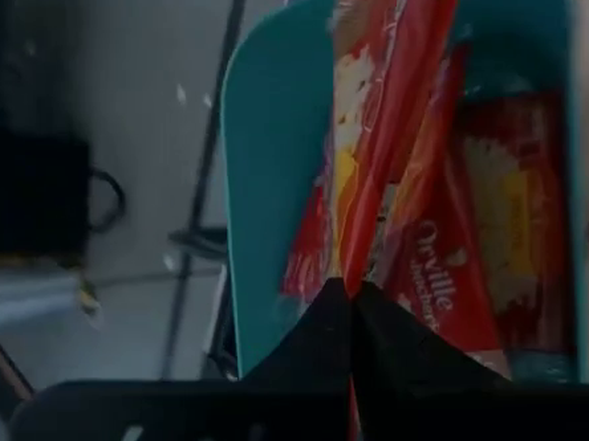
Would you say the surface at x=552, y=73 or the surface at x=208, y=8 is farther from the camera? the surface at x=208, y=8
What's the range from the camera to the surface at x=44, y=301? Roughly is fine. 86 in
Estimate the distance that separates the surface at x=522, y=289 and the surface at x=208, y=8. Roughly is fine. 66 in
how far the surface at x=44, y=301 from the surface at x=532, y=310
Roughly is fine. 94 in
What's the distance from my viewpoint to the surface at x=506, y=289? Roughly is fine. 10 in
